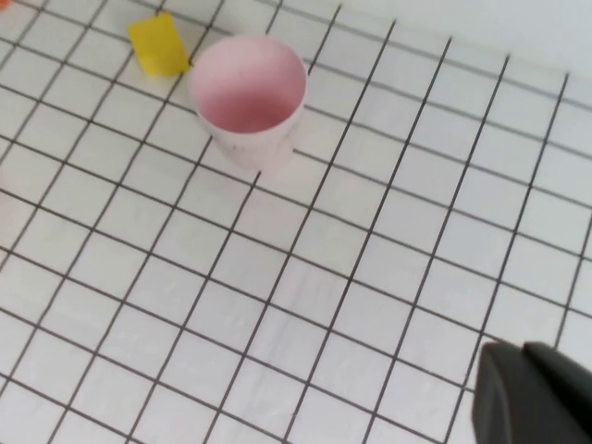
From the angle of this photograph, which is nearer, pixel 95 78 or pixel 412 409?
pixel 412 409

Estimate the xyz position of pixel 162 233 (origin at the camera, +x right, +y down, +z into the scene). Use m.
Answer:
(-0.107, 0.004, 0.473)

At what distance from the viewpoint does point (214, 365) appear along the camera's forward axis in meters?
0.434

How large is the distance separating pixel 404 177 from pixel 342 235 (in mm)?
75

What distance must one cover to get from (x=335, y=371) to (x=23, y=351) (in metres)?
0.249

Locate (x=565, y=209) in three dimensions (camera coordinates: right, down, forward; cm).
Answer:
(22.9, -1.6, 46.7)

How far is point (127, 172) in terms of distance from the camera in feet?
1.606

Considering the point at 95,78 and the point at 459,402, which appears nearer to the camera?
the point at 459,402

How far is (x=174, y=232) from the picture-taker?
47.3 cm

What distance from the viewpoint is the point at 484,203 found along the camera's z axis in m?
0.470

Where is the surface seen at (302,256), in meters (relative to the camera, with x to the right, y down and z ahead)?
(0.012, 0.023, 0.459)

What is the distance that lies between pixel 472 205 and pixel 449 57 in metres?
0.143

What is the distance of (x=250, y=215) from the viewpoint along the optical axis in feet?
1.546

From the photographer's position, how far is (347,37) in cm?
52.4

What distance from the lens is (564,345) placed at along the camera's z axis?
17.01 inches

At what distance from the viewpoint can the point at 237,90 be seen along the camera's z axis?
0.465m

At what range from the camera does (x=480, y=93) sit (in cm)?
50.2

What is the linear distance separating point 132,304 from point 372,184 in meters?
0.224

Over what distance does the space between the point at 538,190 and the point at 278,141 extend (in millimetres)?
225

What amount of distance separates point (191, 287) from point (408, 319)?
177 millimetres
